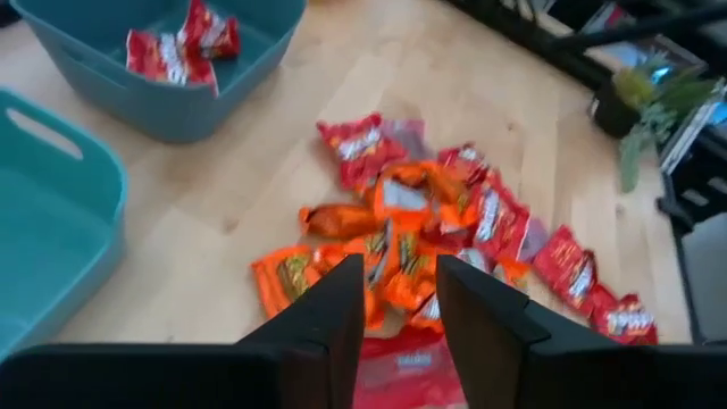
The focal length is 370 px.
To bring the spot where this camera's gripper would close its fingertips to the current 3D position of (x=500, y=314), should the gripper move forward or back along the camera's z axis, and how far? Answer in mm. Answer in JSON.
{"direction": "back", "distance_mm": 40}

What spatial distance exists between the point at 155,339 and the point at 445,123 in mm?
361

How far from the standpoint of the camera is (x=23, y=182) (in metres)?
0.244

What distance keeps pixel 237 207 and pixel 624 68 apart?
56.7 cm

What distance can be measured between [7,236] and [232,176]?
0.145 meters

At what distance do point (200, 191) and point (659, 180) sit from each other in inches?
24.70

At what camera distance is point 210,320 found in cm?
24.6

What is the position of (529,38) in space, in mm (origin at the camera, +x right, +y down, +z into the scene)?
(268, -280, 599)

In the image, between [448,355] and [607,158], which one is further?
[607,158]

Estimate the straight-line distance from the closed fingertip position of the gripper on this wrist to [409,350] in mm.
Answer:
183

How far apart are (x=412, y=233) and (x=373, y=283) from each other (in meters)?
0.050

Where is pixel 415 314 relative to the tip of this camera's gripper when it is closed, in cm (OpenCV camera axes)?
(2.6, 5.9, 16.4)

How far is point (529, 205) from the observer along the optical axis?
417 millimetres

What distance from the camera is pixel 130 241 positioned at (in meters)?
0.254

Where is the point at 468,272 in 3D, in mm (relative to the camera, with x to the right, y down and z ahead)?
(26, 16, 92)

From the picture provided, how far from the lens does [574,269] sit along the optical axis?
37.1 cm

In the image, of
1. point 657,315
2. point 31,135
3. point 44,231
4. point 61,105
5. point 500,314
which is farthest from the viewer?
point 657,315

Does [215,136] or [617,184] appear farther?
[617,184]

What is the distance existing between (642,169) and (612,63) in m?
0.235

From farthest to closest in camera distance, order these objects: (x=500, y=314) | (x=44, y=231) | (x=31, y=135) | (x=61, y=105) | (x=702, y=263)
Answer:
(x=702, y=263) → (x=61, y=105) → (x=44, y=231) → (x=31, y=135) → (x=500, y=314)

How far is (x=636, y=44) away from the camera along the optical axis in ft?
1.928

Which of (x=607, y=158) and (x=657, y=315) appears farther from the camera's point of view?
(x=607, y=158)

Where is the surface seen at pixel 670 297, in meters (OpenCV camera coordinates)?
(0.350, 0.101, 0.419)

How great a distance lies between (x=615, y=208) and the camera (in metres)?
0.471

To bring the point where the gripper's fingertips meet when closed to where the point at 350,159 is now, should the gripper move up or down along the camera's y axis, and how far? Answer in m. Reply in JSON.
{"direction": "up", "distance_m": 0.065}

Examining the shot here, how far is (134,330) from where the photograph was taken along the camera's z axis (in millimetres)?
229

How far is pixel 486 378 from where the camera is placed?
0.243 feet
